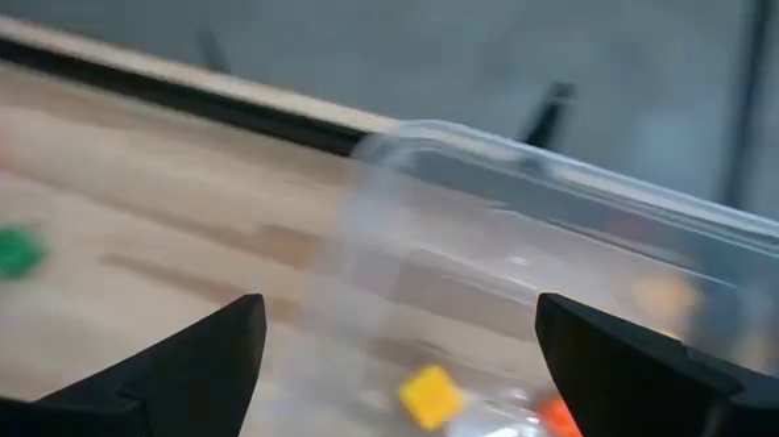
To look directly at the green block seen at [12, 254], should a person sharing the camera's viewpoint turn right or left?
left
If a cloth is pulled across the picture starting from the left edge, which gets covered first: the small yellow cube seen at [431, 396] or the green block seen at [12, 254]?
the green block
